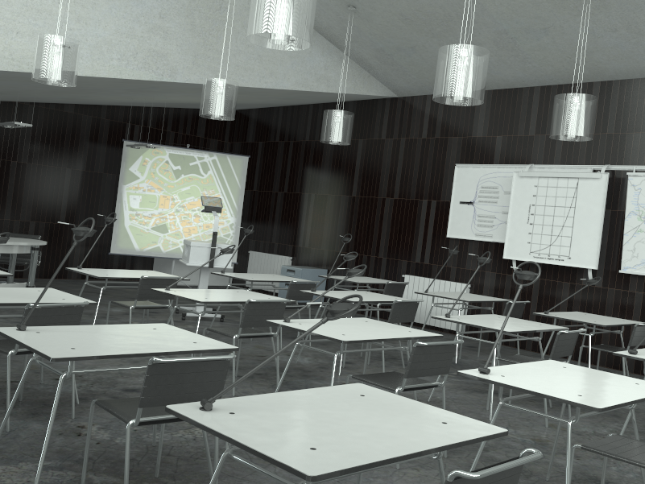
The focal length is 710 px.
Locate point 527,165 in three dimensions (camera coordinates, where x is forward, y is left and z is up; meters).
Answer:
(8.80, -2.54, 0.95)

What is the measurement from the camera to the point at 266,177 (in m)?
12.5

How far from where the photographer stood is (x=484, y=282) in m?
9.14

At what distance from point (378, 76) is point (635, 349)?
20.8 feet

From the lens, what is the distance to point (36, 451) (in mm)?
3642

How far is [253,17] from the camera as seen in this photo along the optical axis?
150 inches

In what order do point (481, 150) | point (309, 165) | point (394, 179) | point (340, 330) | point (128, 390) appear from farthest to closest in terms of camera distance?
point (309, 165) → point (394, 179) → point (481, 150) → point (128, 390) → point (340, 330)

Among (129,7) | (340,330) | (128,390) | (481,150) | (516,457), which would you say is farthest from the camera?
(481,150)

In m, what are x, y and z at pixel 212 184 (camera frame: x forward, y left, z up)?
(11.65, 1.79, 0.93)

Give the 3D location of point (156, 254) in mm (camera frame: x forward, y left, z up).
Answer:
(11370, 2631, -202)

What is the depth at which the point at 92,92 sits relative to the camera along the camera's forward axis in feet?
29.8

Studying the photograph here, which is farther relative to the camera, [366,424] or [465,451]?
[465,451]

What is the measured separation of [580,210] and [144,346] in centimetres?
614

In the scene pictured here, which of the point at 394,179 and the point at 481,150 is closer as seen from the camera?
the point at 481,150

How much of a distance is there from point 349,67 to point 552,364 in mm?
6677

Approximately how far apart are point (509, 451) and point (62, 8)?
18.8ft

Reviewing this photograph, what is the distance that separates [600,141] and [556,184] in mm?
690

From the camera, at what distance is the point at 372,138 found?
1074cm

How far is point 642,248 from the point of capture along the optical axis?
764 cm

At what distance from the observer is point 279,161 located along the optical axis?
12.3m

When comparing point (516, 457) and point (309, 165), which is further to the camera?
point (309, 165)

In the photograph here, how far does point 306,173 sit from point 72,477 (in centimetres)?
871

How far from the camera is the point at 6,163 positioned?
1061cm
